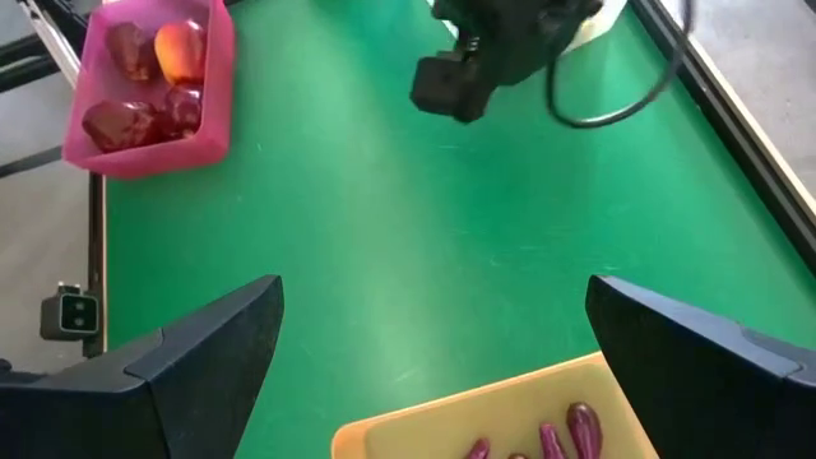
The tan tray at (431, 431) is at a depth of 39cm.
For the arm to point straight at the tan tray at (431, 431), its up/down shift in the gripper's own frame is 26cm down.
